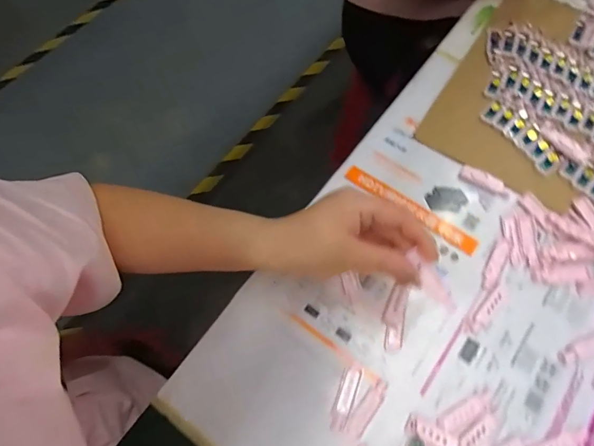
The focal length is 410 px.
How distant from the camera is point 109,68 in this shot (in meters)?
1.52

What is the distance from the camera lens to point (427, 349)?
368mm

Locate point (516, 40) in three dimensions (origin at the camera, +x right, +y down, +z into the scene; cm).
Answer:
(27.8, -23.0, 50.1)

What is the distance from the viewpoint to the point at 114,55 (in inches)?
59.64

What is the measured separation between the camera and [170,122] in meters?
1.67

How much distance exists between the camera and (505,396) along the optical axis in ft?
1.14

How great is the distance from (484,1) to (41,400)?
0.64m

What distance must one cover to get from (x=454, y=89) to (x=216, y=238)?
339mm

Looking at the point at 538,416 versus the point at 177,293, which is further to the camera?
the point at 177,293

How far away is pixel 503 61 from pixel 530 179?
16.4 centimetres

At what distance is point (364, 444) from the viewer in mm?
344

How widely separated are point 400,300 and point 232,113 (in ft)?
4.84

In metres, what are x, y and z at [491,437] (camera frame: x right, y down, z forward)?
(0.164, 0.180, 0.334)

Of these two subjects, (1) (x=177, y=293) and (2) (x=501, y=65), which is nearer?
(2) (x=501, y=65)

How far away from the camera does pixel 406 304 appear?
1.245ft

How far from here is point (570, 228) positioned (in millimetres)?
391

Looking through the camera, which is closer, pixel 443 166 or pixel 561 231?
pixel 561 231

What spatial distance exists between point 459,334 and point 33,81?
169.0 cm

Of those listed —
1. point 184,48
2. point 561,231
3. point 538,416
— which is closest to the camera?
point 538,416

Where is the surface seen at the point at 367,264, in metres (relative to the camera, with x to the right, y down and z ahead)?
(0.053, 0.031, 0.300)

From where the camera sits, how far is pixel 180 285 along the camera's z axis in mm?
1053

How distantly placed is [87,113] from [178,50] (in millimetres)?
428

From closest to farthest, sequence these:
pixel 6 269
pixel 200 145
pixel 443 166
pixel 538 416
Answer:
pixel 6 269 < pixel 538 416 < pixel 443 166 < pixel 200 145
